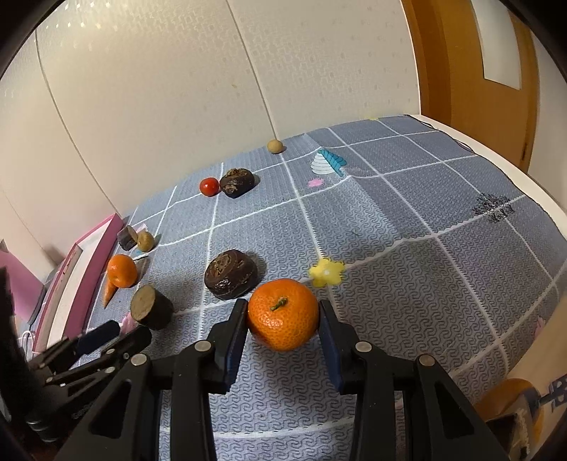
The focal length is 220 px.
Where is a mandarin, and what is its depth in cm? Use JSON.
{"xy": [282, 314], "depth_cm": 9.8}
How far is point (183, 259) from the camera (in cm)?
22.0
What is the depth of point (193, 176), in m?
0.382
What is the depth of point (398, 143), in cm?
26.9
